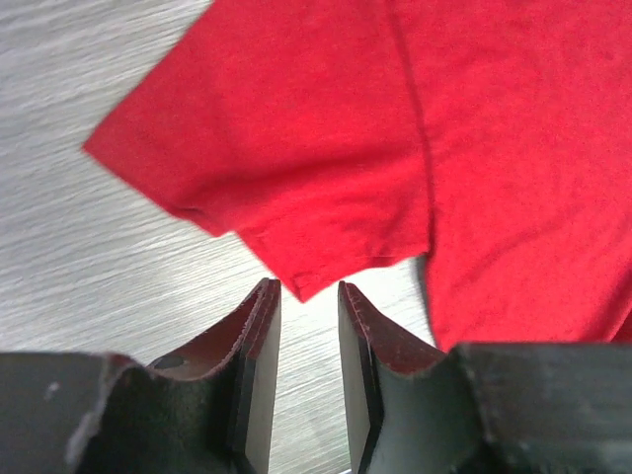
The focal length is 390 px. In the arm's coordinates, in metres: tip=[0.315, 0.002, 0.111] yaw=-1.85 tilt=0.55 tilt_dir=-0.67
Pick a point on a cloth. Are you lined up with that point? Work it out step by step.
Cloth: at (356, 135)
Where the gripper would land: (274, 215)
Offset right in the picture ≈ 0.051 m
Offset up in the picture ≈ 0.045 m
Picture right, in the arm's axes = (cos(yaw), sin(yaw)) = (cos(-1.85), sin(-1.85)) = (-0.276, -0.961)
Picture up, in the arm's axes = (-sin(yaw), cos(yaw)) = (0.961, -0.276)
Move = offset right × picture right + offset up × picture up = 0.051 × (-0.276, -0.961) + 0.045 × (0.961, -0.276) = (0.029, -0.061) m
New position = tip + move = (0.315, 0.002) + (0.029, -0.061) = (0.344, -0.059) m
Length of the move = √(0.029² + (-0.061)²) = 0.068 m
Lined up (within 0.02 m)? 0.068 ≥ 0.02, so no
